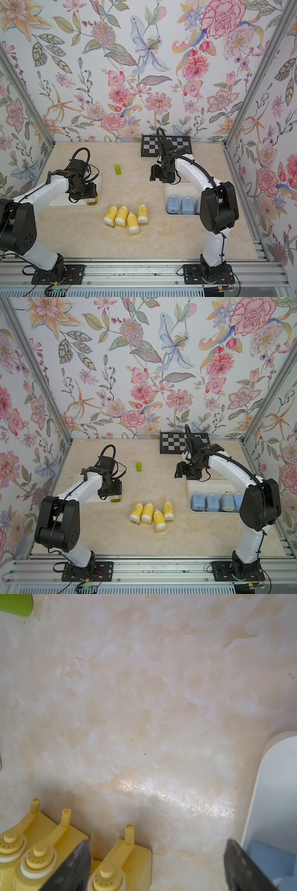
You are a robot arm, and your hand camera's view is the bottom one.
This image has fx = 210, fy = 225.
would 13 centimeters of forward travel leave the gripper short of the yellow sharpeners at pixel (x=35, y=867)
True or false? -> false
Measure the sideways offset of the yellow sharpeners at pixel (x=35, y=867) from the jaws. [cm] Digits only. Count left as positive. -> 12.8
